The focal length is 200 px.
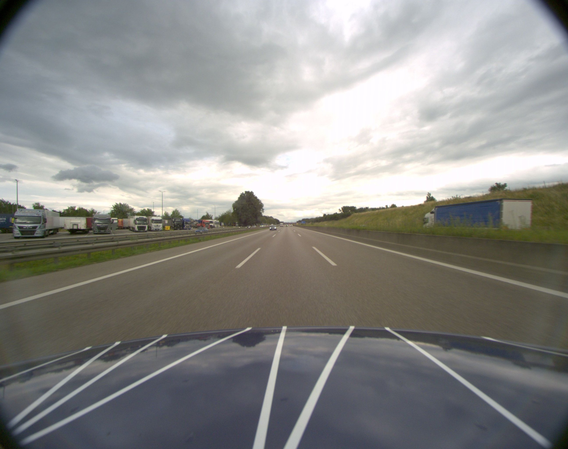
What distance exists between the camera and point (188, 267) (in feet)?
27.1

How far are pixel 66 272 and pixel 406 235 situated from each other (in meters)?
15.3

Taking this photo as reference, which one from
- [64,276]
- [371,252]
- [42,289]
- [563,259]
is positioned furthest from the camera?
[371,252]

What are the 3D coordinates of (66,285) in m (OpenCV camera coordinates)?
(-6.54, 1.77, 5.96)

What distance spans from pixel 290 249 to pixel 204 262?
18.0 feet

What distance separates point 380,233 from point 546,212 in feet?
47.5

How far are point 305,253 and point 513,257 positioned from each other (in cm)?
758

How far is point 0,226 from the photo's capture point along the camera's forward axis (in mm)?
39939

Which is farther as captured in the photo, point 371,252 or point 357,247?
point 357,247

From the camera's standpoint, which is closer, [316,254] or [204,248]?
[316,254]

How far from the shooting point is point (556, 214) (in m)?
15.6

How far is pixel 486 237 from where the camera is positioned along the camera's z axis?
663 centimetres

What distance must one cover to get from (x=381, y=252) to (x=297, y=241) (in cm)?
899

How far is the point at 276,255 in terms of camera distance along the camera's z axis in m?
10.5

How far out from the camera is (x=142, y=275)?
7.10m

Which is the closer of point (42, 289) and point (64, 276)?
point (42, 289)

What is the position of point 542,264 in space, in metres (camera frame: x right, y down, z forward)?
(6.11, 0.90, 4.74)

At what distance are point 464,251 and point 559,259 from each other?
238 cm

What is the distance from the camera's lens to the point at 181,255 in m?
11.6

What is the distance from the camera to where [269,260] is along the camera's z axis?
924 cm

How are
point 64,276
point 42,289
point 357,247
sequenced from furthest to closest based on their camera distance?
point 357,247 > point 64,276 > point 42,289

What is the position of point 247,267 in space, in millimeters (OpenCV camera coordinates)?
(-1489, 1606, 7900)

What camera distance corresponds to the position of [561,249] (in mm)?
4823
